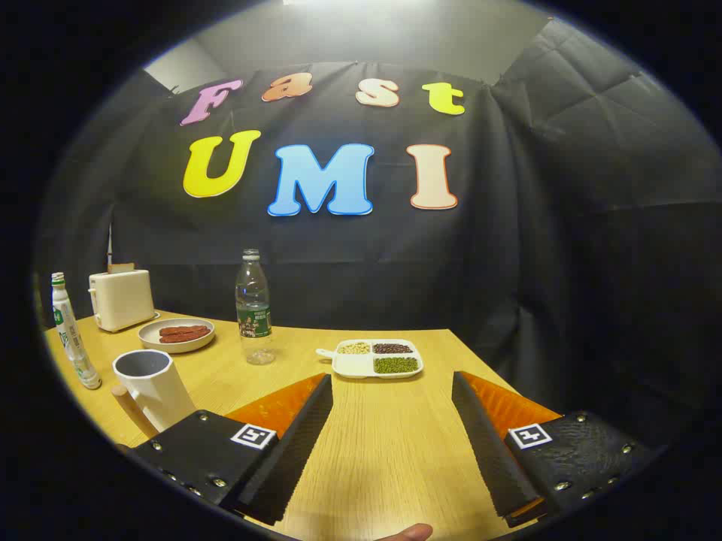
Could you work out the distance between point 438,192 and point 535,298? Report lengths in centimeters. 50.0 cm
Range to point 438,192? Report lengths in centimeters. 73.5 cm
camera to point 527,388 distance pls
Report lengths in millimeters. 580 mm
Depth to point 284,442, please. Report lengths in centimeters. 6.9 cm
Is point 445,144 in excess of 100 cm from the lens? no
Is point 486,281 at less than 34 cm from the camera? no
